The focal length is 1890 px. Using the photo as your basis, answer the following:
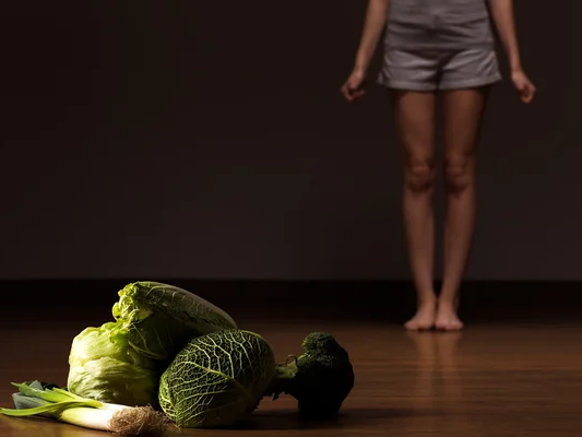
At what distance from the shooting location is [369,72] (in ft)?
24.7

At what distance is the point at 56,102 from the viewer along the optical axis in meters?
7.58

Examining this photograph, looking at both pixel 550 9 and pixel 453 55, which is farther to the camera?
pixel 550 9

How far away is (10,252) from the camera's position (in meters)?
7.61

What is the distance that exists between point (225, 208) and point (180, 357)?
450 centimetres

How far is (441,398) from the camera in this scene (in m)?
3.60

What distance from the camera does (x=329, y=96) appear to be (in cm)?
753

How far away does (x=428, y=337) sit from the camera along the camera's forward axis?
520 centimetres

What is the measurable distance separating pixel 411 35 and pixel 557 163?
221 cm

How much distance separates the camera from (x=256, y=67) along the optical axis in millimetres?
7529

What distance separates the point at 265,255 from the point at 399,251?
1.75 feet

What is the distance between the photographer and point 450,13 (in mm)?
5408

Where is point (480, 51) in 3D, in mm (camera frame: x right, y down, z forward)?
(547, -480, 5430)

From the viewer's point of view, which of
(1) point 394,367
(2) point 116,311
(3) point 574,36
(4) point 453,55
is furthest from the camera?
(3) point 574,36

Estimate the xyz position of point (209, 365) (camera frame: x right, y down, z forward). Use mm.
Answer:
(-132, 237, 3050)

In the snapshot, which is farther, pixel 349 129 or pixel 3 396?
pixel 349 129

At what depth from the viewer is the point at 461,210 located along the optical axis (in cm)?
557

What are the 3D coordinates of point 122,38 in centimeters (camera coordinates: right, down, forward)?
(-67, -72, 755)

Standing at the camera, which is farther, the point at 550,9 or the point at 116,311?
the point at 550,9

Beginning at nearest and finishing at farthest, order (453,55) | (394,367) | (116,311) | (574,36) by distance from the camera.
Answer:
(116,311)
(394,367)
(453,55)
(574,36)

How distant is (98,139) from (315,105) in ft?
2.89

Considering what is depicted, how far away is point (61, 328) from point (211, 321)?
222 centimetres

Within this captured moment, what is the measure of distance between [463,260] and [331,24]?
6.93 feet
